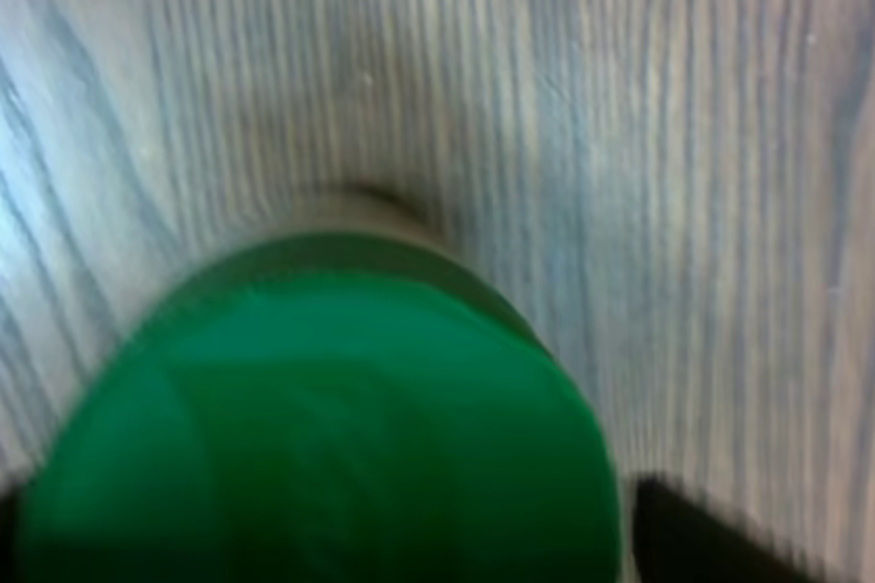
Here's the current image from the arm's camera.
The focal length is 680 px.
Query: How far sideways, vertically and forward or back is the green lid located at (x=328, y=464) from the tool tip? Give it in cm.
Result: 0.2 centimetres left, 2.3 centimetres up and 1.8 centimetres back
